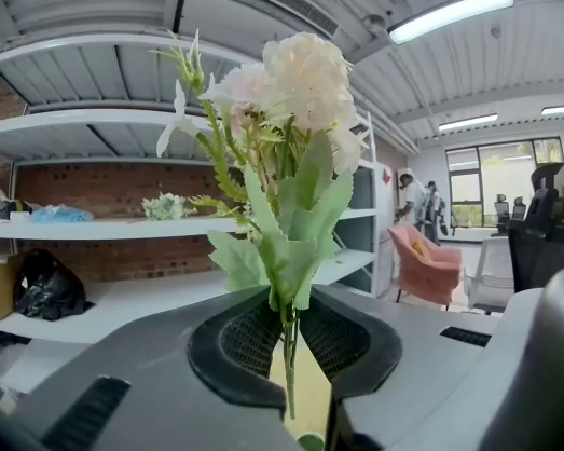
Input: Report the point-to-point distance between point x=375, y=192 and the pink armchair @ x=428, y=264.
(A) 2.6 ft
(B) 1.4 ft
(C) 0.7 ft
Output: (A) 2.6 ft
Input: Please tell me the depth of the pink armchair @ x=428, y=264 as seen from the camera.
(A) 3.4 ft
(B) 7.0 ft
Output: (A) 3.4 ft
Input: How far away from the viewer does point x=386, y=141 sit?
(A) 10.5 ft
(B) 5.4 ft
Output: (A) 10.5 ft
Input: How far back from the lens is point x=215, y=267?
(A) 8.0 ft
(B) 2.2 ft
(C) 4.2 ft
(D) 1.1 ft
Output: (C) 4.2 ft
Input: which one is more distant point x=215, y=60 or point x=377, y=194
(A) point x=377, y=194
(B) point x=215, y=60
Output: (A) point x=377, y=194
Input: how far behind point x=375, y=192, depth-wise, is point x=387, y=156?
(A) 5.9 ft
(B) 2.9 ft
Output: (A) 5.9 ft
